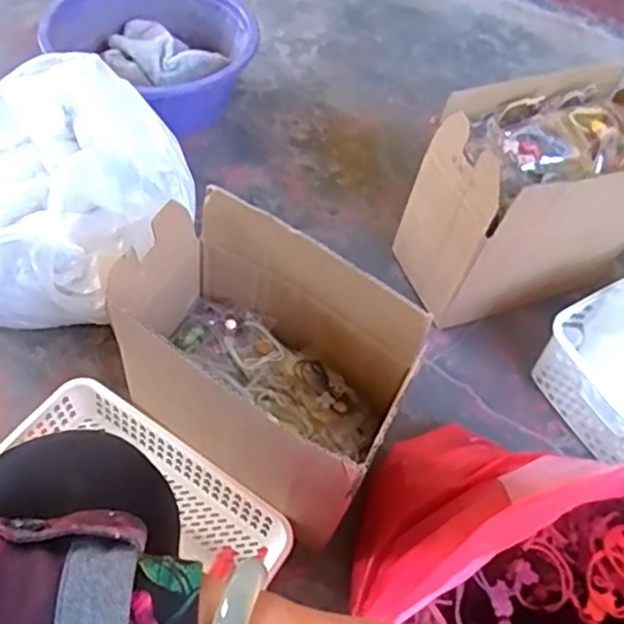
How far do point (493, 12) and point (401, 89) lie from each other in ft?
1.255

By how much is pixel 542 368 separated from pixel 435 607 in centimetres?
30.5

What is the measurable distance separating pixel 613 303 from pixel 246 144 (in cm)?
50.6

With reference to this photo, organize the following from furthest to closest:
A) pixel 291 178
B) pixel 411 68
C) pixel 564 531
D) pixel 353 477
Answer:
pixel 411 68, pixel 291 178, pixel 564 531, pixel 353 477

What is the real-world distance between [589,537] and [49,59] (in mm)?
675

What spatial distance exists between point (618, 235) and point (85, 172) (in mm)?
582

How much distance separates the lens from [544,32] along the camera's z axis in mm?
1215

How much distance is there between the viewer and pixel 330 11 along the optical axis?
3.835ft

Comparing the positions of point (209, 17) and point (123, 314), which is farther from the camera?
point (209, 17)

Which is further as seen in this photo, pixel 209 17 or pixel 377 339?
pixel 209 17

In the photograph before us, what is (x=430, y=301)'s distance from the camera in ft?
2.521

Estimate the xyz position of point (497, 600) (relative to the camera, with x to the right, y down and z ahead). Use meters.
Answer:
(0.135, 0.212, 0.500)

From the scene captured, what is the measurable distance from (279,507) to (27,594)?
0.334 m

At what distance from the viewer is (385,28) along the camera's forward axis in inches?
46.06

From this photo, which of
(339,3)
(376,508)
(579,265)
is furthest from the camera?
(339,3)

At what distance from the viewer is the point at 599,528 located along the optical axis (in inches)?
21.78

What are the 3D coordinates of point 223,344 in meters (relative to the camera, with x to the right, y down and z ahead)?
(-0.083, 0.030, 0.611)

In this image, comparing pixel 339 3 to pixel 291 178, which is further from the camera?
pixel 339 3

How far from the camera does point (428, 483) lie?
0.604m

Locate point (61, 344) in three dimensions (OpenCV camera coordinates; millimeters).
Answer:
(-278, 35, 711)

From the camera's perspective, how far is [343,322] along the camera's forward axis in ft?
1.947

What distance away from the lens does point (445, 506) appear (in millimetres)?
574

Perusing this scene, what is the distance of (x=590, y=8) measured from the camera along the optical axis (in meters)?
1.223
